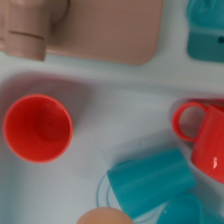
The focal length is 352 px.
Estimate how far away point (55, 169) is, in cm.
26.7
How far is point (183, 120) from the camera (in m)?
0.261
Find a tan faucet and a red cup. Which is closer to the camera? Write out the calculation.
Tan faucet: pixel (31, 32), depth ~ 14.6 cm
Red cup: pixel (38, 128), depth ~ 26.0 cm
Compare the depths: 14.6 < 26.0
Answer: tan faucet
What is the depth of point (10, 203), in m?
0.259
